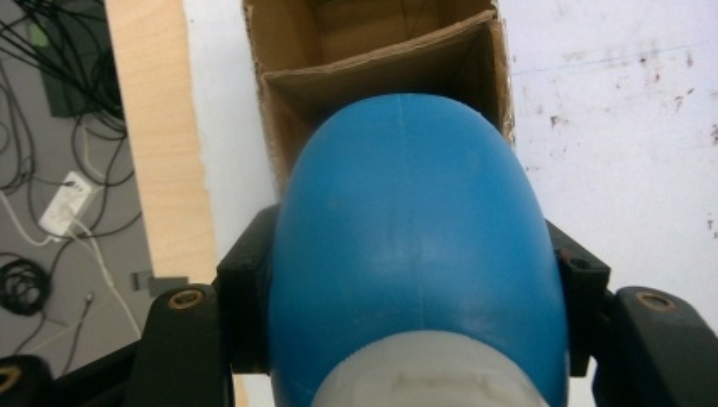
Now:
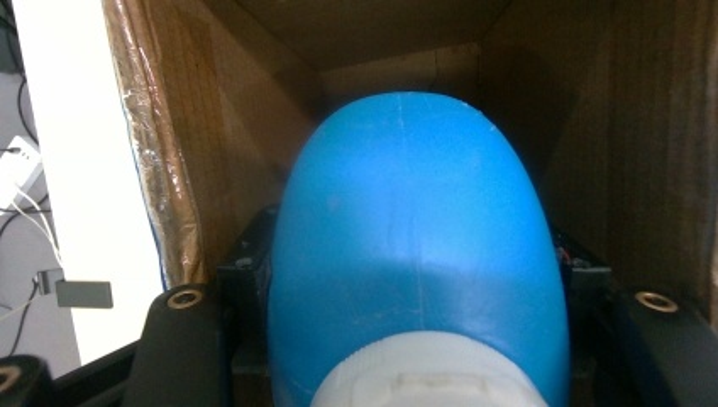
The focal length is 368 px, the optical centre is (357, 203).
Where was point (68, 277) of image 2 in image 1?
[157, 274]
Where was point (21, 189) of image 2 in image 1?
[75, 217]
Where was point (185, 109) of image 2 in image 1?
[287, 157]
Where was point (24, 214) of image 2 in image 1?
[77, 240]
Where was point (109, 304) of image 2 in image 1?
hidden
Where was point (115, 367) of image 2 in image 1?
on the gripper
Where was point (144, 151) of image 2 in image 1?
[277, 176]
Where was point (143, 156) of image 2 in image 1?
[276, 179]
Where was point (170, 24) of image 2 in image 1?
[281, 121]
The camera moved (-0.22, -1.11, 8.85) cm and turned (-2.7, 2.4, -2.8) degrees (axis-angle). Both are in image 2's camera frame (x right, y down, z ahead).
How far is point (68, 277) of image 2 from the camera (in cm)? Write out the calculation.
In image 1: (157, 274)
Lens distortion: small
Without the rotation = (157, 274) rotated by (2.7, -2.4, 2.8) degrees = (135, 247)
Disparity in x = 135 - 68 = 67 px
Pixels from centre = 135 - 357 = -222 px
Depth = (focal length × move right - pixels from centre × move ahead) / disparity = (368 × (-0.22) - (-222) × 8.85) / 67 = (-80.96 - (-1964.7)) / 67 = 1883.74 / 67 = 28.1 cm
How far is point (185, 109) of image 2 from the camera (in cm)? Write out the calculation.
In image 1: (287, 157)
Lens distortion: small
Without the rotation = (287, 157) rotated by (2.7, -2.4, 2.8) degrees = (273, 135)
Disparity in x = 273 - 185 = 88 px
Pixels from centre = 273 - 357 = -84 px
Depth = (focal length × move right - pixels from centre × move ahead) / disparity = (368 × (-0.22) - (-84) × 8.85) / 88 = (-80.96 - (-743.4)) / 88 = 662.44 / 88 = 7.5 cm
